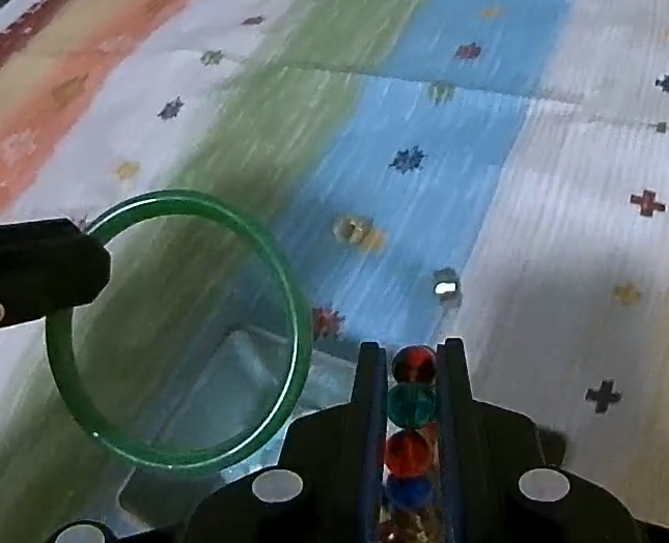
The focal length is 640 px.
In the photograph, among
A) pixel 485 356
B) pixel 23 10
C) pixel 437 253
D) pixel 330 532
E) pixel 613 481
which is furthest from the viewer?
pixel 23 10

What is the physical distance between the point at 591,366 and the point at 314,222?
0.564ft

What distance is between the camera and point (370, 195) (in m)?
0.367

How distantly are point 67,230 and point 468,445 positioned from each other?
119mm

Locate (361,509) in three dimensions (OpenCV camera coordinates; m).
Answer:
(0.003, 0.033, 0.084)

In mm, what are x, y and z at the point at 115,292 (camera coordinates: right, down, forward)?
(-128, 14, 358)

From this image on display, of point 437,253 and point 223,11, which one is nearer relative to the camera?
point 437,253

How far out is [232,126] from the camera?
424mm

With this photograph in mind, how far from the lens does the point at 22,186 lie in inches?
17.34

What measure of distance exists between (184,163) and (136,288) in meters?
0.100

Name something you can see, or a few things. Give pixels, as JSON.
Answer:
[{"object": "bead bracelet", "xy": [410, 407]}]

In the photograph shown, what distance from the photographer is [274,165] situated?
0.396m

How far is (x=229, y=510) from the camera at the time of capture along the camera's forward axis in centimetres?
7.9

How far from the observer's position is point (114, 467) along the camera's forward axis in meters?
0.292

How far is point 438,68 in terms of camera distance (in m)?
0.420

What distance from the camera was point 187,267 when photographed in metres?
0.359

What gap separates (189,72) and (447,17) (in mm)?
205

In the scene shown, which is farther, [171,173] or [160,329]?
[171,173]
